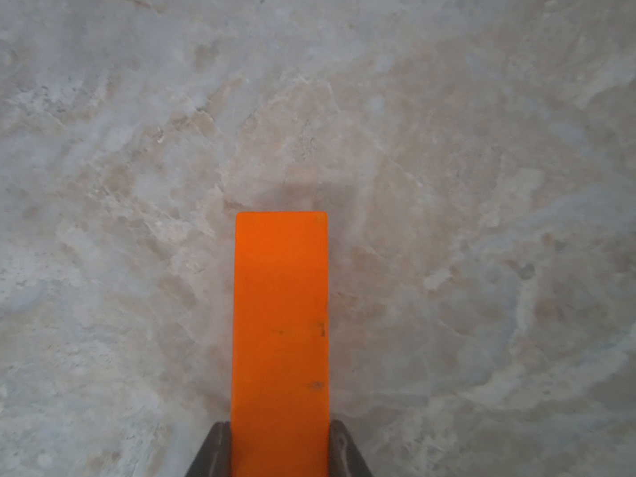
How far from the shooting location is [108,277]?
10.6 centimetres

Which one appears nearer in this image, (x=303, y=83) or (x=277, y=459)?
(x=277, y=459)

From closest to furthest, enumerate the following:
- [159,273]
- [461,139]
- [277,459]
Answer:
[277,459]
[159,273]
[461,139]

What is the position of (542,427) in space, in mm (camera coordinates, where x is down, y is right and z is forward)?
(61, 76, 110)

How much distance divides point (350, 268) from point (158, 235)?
0.076 metres

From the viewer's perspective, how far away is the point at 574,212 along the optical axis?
0.127 m

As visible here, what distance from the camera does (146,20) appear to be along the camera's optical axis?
13.1cm

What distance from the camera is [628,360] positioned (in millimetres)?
118

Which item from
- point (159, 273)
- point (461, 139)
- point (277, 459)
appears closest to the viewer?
point (277, 459)

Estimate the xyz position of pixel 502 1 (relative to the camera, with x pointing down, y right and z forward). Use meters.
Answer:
(-0.089, 0.074, 0.143)

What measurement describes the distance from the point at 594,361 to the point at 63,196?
209 mm

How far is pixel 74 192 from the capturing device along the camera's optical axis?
112 mm

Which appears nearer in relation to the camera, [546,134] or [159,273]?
[159,273]

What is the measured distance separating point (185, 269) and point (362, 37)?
0.116 meters

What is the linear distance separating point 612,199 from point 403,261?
0.262 feet

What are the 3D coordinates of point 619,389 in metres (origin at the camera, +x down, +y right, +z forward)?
(0.049, 0.103, 0.115)

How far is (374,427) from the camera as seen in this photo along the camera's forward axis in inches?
4.10

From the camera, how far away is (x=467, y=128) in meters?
0.131

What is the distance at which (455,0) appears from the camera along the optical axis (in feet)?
0.466

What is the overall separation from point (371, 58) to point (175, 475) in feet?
0.551

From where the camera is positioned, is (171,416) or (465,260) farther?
(465,260)

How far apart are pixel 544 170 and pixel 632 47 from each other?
5.9 cm

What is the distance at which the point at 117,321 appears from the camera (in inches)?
4.05
